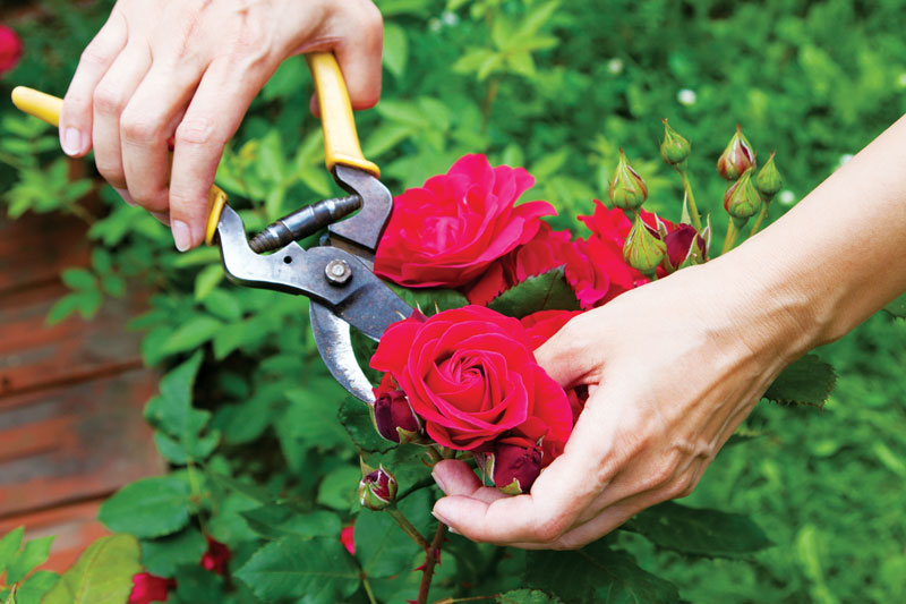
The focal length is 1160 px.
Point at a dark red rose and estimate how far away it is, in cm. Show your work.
Location: (476, 379)
Opposite edges: (385, 333), (571, 428)
Size in the image = sqrt((571 - 385)^2 + (428 - 333)^2) = 209 px
True size: about 7.0 cm
Distance from the camera = focal length * true size / size in the image = 1160 * 7.0 / 209 = 38.9 cm
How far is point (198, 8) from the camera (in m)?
0.502
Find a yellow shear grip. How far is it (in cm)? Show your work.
Location: (336, 115)
Opposite edges: (317, 52), (352, 167)
Size in the image = sqrt((352 - 317)^2 + (167 - 52)^2) = 120 px
True size: about 5.4 cm
Distance from the camera = focal length * true size / size in the image = 1160 * 5.4 / 120 = 52.2 cm
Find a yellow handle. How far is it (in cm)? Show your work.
Location: (51, 116)
Opposite edges: (13, 88), (219, 215)
Size in the image = sqrt((219 - 13)^2 + (215 - 88)^2) = 242 px
True size: about 11.0 cm
Distance from the camera = focal length * true size / size in the image = 1160 * 11.0 / 242 = 52.7 cm
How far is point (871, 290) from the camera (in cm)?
41.9
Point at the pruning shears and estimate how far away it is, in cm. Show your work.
Location: (322, 263)
Opposite edges: (33, 90), (390, 324)
Size in the image = sqrt((390 - 33)^2 + (324 - 90)^2) = 427 px
True size: about 17.8 cm
Distance from the camera = focal length * true size / size in the image = 1160 * 17.8 / 427 = 48.4 cm
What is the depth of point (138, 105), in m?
0.474
